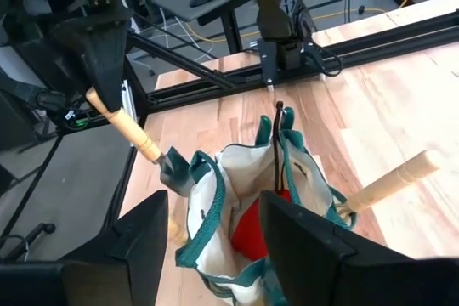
how far is the wooden handle located at column 120, row 119 in front of gripper along the direction its pointing
1: 0.212 meters
2: 0.145 meters

2

Which side of the fingers is the bag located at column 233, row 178 on, and how far over?
1: right by 0.043 meters
2: left by 0.043 meters

1

Along the approach direction, how far is the bag past the fingertips?
1: 0.114 meters
2: 0.233 meters
3: 0.480 meters

2

Does the wooden handle located at column 120, row 119 lie on the left-hand or right-hand side of the gripper?
1: left
2: right

1

